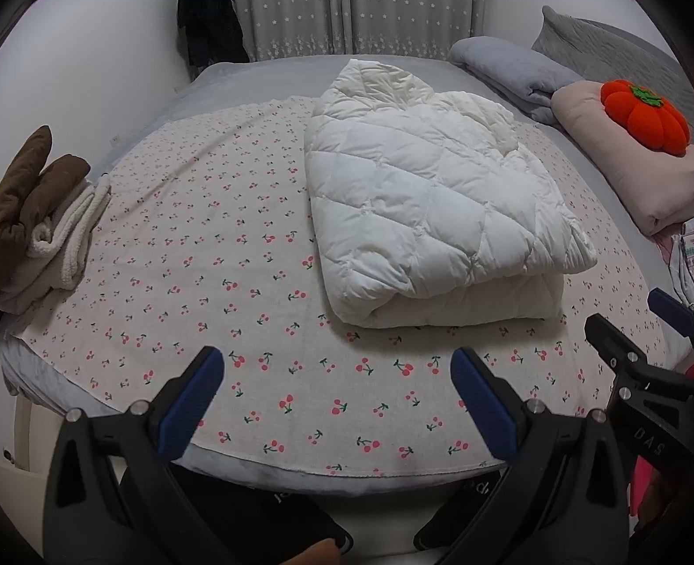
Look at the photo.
A string stretched from the cherry-print sheet at (194, 268) to the white quilted puffer coat at (427, 206) would measure 25.6 centimetres.
A string stretched from the surface at (444, 126) to the surface at (361, 206) would measure 12.5 centimetres.
A string stretched from the surface at (382, 215) to the surface at (130, 377) would measure 28.6 centimetres.
A string stretched from the surface at (442, 273) to the surface at (226, 321) would measure 20.1 centimetres.
The depth of the surface at (226, 321) is 24.6 centimetres.
Of the two, the cherry-print sheet at (194, 268) and the surface at (361, 206), the one nearest the camera is the surface at (361, 206).
